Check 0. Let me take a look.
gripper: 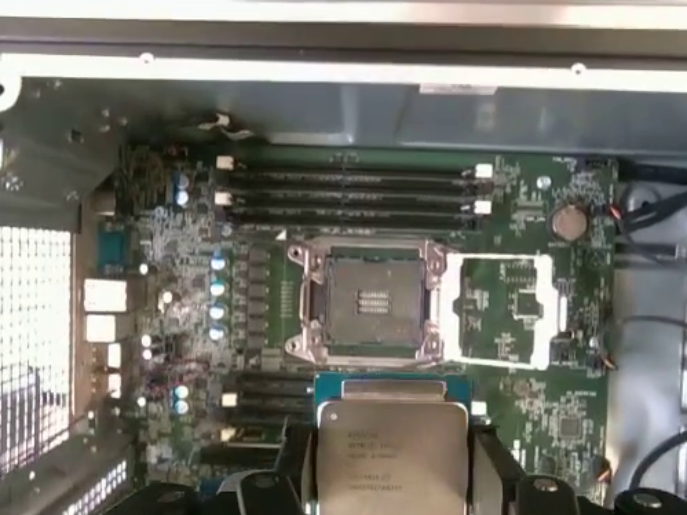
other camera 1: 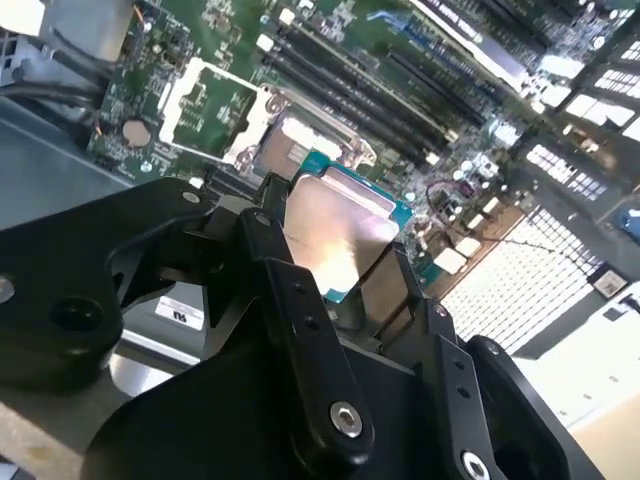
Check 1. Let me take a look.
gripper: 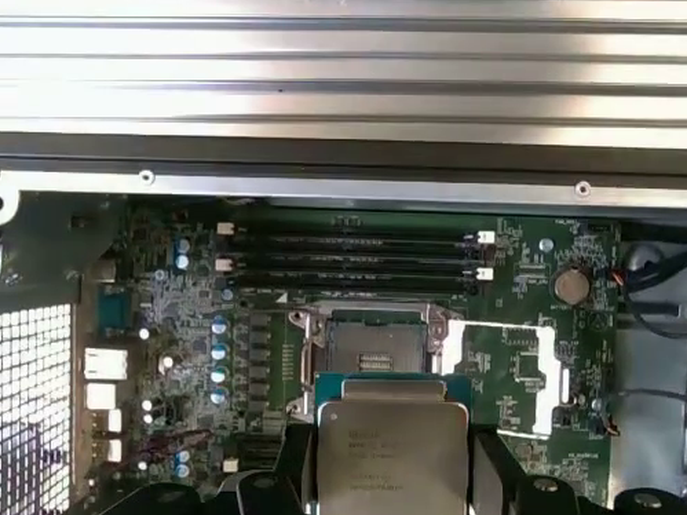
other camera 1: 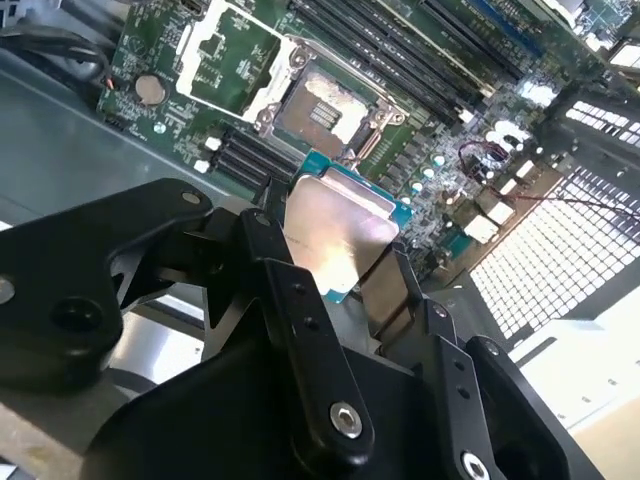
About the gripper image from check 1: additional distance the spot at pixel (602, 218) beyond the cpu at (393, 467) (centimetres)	16.9
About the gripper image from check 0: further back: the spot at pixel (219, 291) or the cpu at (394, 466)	spot at pixel (219, 291)
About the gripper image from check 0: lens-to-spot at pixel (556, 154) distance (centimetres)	32.2
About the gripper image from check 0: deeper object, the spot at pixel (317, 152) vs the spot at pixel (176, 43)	spot at pixel (317, 152)
